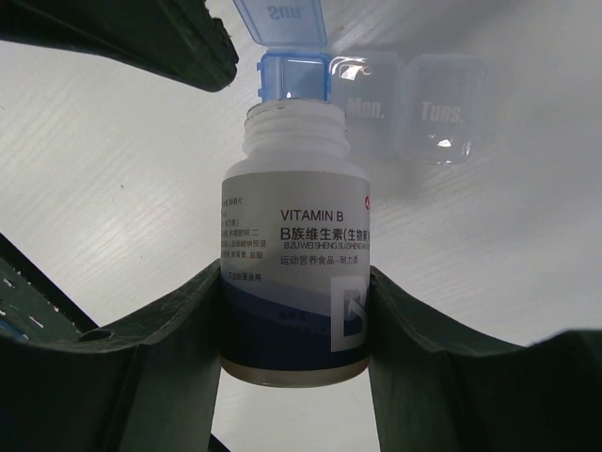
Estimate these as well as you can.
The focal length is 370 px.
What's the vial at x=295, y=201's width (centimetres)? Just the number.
4.6
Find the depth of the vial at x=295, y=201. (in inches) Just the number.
4.0
